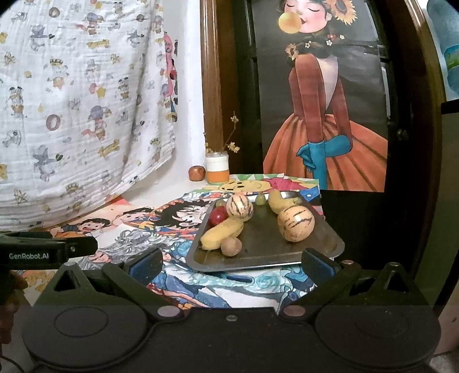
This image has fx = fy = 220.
Which vertical rule-of-thirds line is the metal tray @ (x=324, y=244) farther from: left or right?

Left.

Zoomed in at the bottom of this image and scrolling up, which of the reddish apple or the small brown round fruit @ (x=231, y=246) comes into view first?

The small brown round fruit.

With only the camera's flash as light, would the small brown round fruit @ (x=231, y=246) receive less flash light than the reddish apple?

No.

If the small brown round fruit @ (x=231, y=246) is ranked as less distant from the camera than the orange-and-white jar, is that ranking wrong or correct?

Correct.

